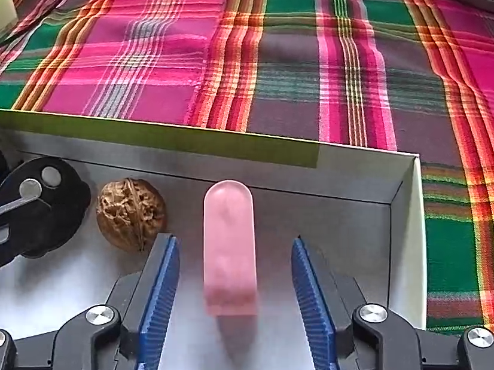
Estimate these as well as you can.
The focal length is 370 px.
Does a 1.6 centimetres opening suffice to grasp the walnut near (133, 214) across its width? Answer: No
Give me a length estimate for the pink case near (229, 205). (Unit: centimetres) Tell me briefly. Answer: Around 4.8 centimetres, longest side.
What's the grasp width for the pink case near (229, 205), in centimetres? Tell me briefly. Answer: Maybe 1.7 centimetres.
